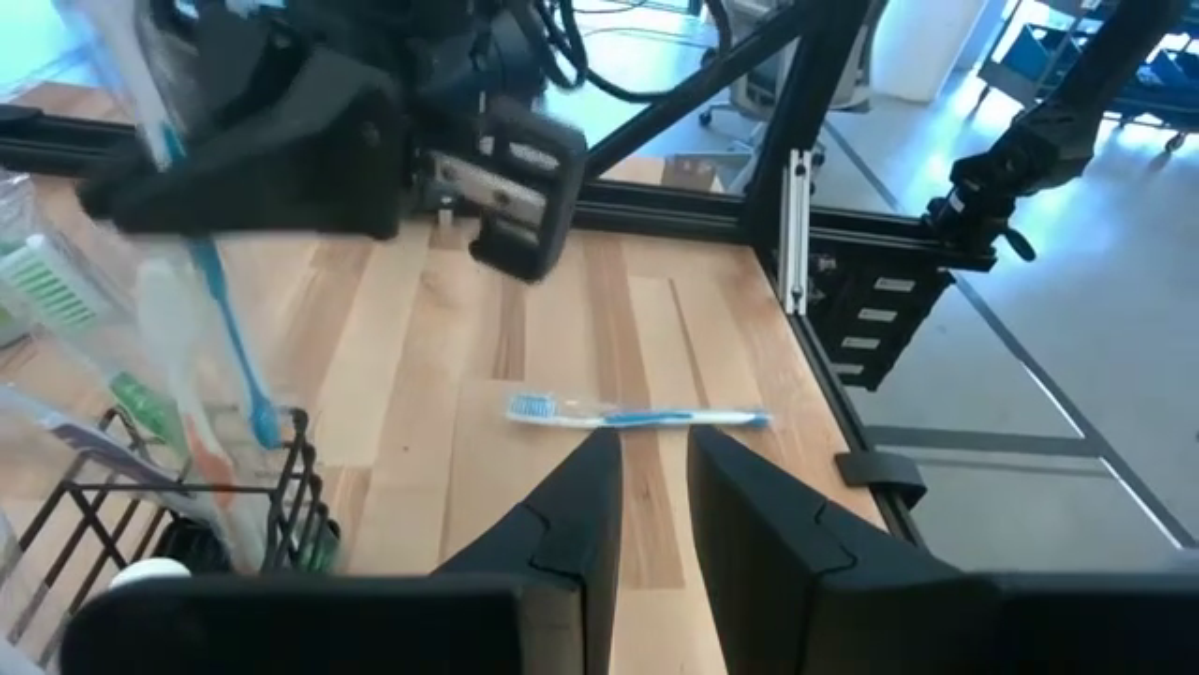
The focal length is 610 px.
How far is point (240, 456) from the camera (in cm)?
21.8
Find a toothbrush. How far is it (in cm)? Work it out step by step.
Location: (534, 409)
Opposite edges: (508, 407), (763, 425)
Size in the image = √((763 − 508)² + (425 − 407)²) = 256 px
Physical size ≈ 18.0 cm
Distance from the camera = focal length × physical size / size in the image = 610 × 18.0 / 256 = 42.9 cm
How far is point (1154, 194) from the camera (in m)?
3.614
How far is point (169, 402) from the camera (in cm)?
21.9
